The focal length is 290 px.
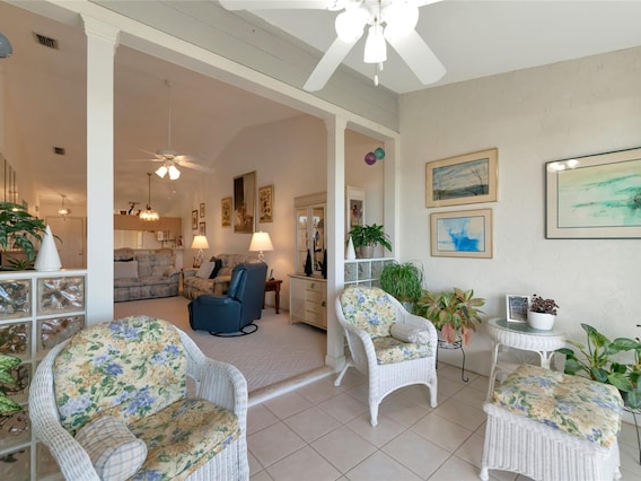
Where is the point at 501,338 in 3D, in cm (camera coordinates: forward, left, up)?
(220, -139, -75)

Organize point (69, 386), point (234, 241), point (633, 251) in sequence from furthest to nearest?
point (234, 241) → point (633, 251) → point (69, 386)

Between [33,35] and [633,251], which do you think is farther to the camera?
[33,35]

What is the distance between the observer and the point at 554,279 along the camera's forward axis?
2.35m

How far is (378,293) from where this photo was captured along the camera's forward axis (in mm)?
2726

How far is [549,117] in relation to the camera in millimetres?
2377

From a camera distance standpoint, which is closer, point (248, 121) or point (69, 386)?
point (69, 386)

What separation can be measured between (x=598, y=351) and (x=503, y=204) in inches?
51.7

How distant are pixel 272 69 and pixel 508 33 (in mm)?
1776

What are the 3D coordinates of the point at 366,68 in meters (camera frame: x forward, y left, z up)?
(2.72, -0.43, 1.61)

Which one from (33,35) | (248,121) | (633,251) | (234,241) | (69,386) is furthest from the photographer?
(234,241)

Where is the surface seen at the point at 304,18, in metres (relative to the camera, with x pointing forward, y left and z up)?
(2.06, 0.11, 1.56)

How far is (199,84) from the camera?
398 centimetres

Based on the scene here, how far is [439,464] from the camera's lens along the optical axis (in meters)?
1.68

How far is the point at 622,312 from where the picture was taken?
6.79ft

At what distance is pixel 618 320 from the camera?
208cm

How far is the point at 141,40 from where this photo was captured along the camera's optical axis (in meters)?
1.78

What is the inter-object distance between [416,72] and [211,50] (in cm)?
141

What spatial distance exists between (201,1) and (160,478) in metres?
2.61

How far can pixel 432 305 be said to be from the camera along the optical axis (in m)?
2.66

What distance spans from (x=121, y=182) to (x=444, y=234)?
332 inches

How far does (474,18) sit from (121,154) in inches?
263

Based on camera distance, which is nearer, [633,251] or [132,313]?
[633,251]
